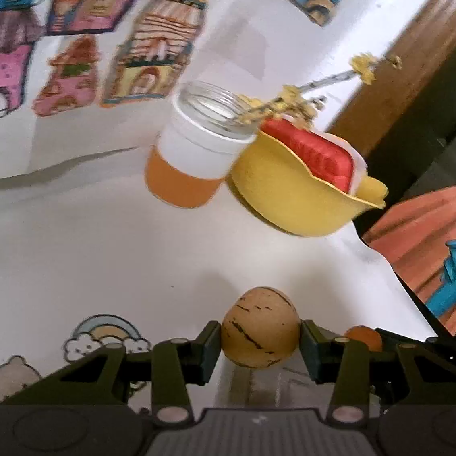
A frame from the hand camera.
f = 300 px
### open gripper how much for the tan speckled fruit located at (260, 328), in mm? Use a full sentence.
From the image, the width of the tan speckled fruit located at (260, 328) is estimated at 40mm.

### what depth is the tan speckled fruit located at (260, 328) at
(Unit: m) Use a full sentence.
The tan speckled fruit located at (260, 328) is at a depth of 0.148m.

